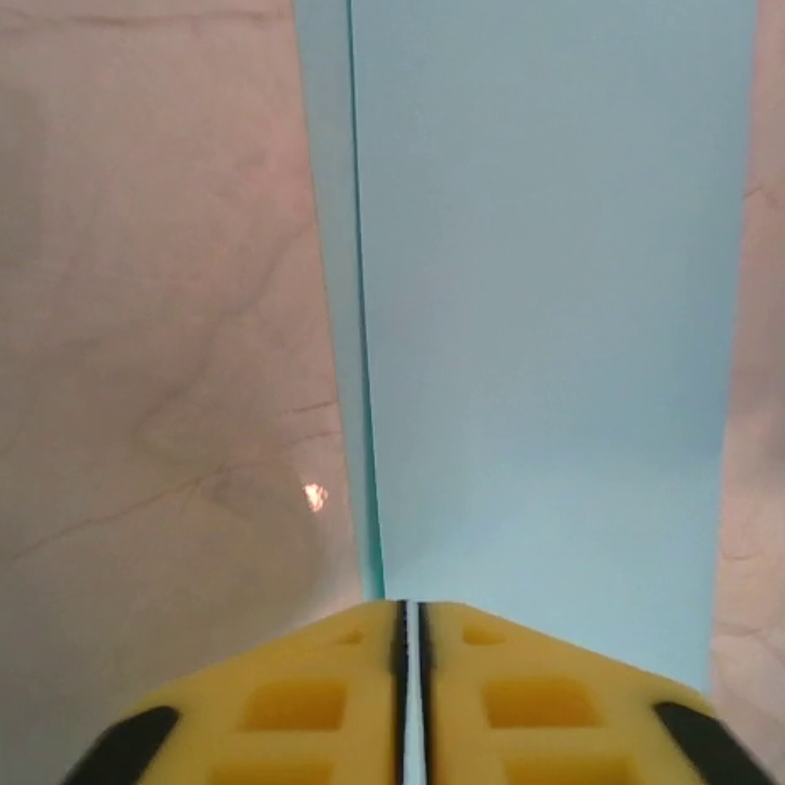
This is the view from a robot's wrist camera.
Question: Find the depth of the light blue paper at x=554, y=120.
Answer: Estimated at 10.6 cm.

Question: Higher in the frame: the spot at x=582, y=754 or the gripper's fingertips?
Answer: The gripper's fingertips are higher in the frame.

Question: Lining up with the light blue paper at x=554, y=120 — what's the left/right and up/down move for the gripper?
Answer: 2.3 cm right and 6.4 cm up to line up with the light blue paper at x=554, y=120.

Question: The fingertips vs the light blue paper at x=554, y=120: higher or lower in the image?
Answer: In the image, the fingertips appear lower than the light blue paper at x=554, y=120.

